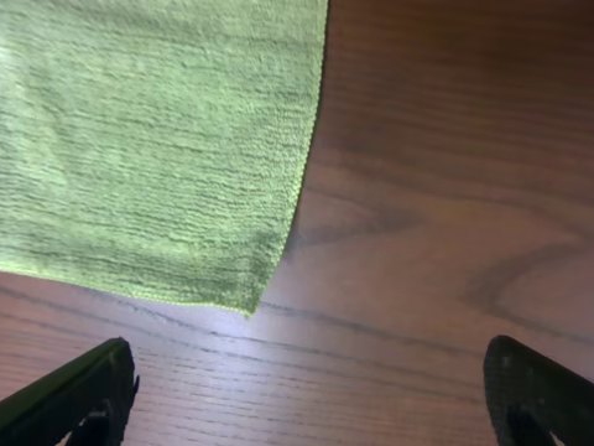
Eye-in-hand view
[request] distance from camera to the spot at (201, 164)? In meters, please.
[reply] 0.192 meters.
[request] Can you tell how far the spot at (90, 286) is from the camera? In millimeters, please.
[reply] Its depth is about 208 millimeters.
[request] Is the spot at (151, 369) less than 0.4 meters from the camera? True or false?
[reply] True.
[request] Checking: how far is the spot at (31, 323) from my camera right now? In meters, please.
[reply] Depth: 0.225 meters.
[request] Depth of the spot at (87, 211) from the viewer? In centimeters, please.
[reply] Around 20.2 centimeters.
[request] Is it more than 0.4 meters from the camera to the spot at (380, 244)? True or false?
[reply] False.
